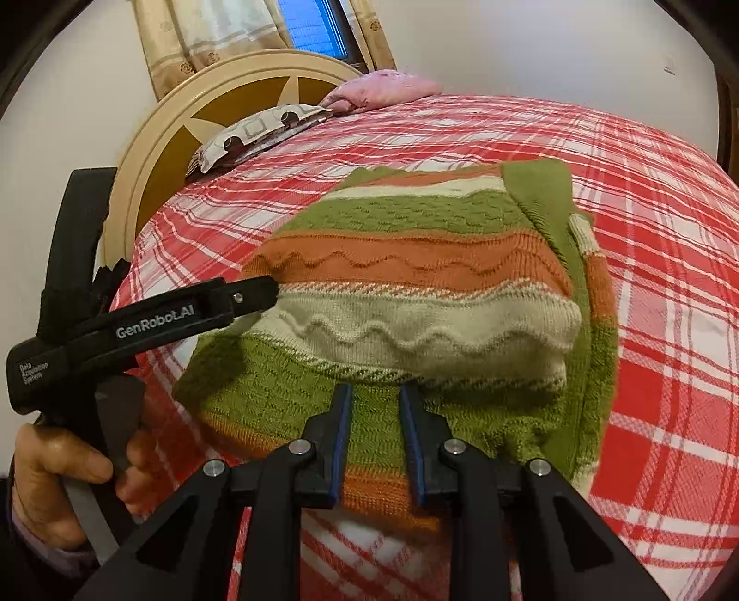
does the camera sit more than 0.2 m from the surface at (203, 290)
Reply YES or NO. NO
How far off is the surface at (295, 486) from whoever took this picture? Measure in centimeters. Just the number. 6.5
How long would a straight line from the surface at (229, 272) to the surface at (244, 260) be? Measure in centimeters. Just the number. 2.1
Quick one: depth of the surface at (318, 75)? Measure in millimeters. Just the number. 1143
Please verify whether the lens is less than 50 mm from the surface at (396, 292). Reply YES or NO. NO
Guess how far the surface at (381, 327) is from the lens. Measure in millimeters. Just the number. 112
